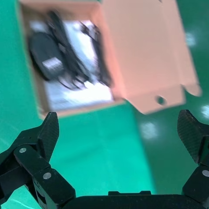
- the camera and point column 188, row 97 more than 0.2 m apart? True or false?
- True
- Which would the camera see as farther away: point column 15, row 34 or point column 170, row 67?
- Point column 170, row 67
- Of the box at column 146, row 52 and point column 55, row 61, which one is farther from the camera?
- The box at column 146, row 52
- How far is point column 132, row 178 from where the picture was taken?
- ~0.465 m
